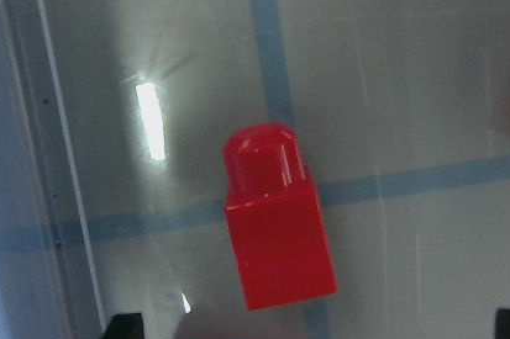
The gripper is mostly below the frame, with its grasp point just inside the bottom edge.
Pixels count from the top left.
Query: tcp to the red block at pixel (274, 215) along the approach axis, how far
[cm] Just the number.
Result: 2.7
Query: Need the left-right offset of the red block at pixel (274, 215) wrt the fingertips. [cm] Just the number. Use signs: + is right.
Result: -1.2
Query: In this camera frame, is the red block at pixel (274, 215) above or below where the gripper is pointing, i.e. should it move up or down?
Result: up
